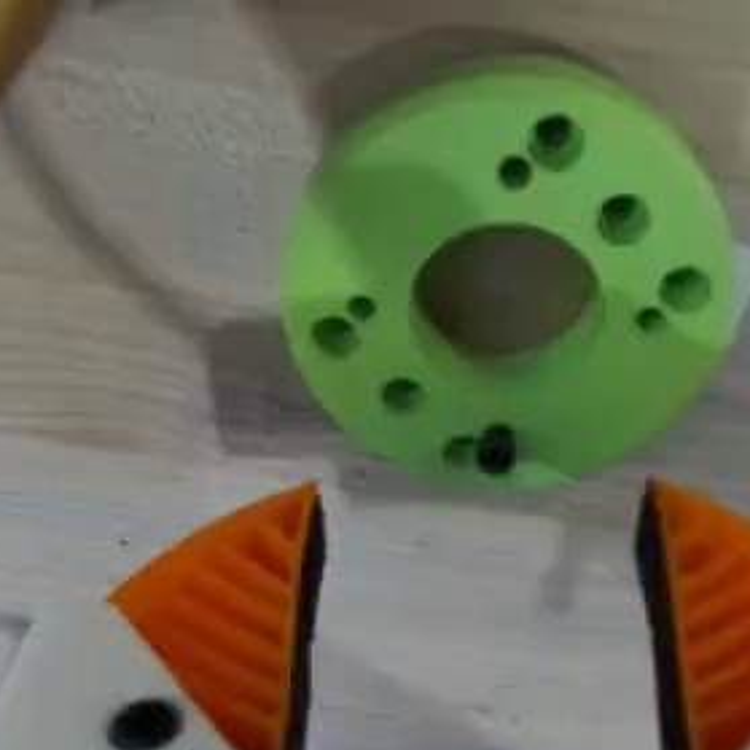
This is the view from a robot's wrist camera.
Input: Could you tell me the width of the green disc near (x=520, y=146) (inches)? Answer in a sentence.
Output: Side to side, the width of the green disc near (x=520, y=146) is about 3.4 inches.
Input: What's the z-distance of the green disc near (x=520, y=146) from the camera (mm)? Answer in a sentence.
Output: From the viewpoint of this photo, the green disc near (x=520, y=146) is 172 millimetres away.
